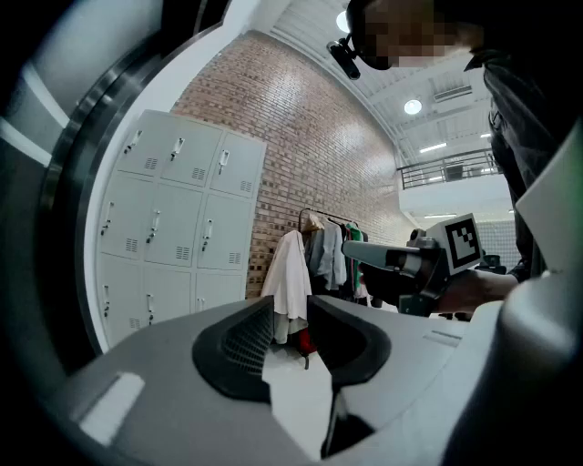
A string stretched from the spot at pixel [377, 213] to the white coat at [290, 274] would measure 2.56 m.
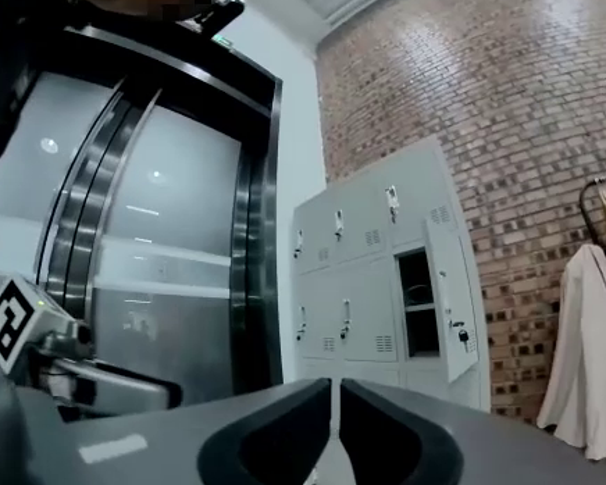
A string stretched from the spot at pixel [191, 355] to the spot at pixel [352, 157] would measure 1.71 m.
